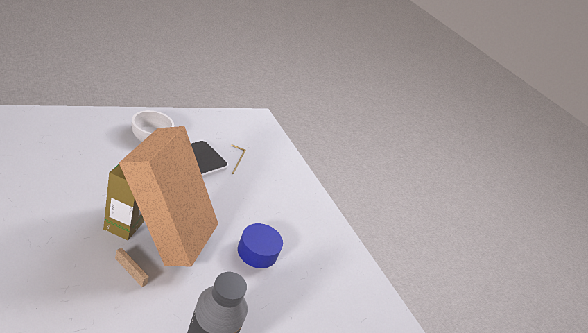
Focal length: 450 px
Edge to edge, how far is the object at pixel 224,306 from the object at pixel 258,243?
10.2 centimetres.

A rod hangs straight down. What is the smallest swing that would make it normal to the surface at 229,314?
62 deg.

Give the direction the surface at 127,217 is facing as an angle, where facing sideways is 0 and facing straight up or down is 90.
0 deg.

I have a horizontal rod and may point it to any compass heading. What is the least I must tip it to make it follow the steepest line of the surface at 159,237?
90 deg.

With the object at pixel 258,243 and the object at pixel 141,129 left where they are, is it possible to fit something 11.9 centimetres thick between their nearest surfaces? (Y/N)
Y.

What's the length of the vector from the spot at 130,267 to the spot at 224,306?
15.6 centimetres.

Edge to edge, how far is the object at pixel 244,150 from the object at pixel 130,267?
22.9 centimetres.

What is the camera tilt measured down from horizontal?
35 deg.

